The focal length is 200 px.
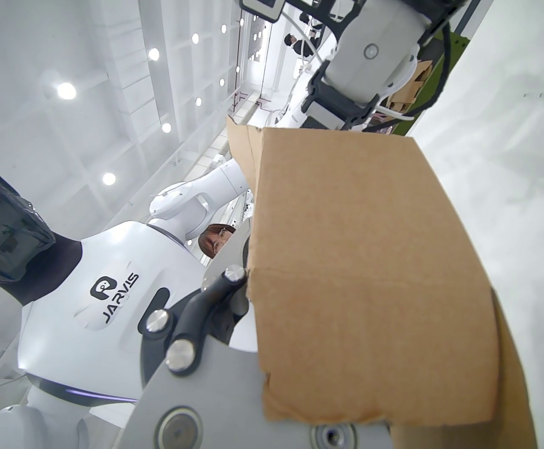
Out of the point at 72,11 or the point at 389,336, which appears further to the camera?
the point at 72,11

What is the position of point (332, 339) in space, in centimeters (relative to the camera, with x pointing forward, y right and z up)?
(4.9, 1.7, -3.3)

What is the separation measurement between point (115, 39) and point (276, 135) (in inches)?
200.53

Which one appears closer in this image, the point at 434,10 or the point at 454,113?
the point at 434,10

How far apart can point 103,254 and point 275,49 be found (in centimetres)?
707.3

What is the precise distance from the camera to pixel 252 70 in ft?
19.960

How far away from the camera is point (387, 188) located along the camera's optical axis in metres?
0.073

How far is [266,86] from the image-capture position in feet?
20.199

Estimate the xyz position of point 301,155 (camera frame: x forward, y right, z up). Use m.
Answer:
(0.084, 0.014, 0.024)

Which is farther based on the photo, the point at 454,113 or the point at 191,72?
the point at 191,72

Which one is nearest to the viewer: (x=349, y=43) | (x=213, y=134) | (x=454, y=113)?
(x=349, y=43)

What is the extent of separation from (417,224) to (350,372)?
4.9cm

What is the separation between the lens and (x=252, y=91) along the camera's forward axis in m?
6.351

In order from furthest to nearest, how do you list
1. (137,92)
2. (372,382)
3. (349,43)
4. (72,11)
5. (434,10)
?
(137,92) > (72,11) > (349,43) > (434,10) > (372,382)

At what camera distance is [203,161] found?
18.751 feet

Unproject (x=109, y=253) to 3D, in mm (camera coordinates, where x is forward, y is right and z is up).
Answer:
(319, -259, -69)

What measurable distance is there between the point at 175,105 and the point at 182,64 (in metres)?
0.913

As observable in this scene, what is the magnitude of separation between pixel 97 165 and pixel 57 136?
822mm

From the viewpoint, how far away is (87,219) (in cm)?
388.2

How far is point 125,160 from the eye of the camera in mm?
4226

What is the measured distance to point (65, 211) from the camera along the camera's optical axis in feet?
11.453

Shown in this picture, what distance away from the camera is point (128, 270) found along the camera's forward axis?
29.7cm

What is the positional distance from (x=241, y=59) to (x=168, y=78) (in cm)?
284.6
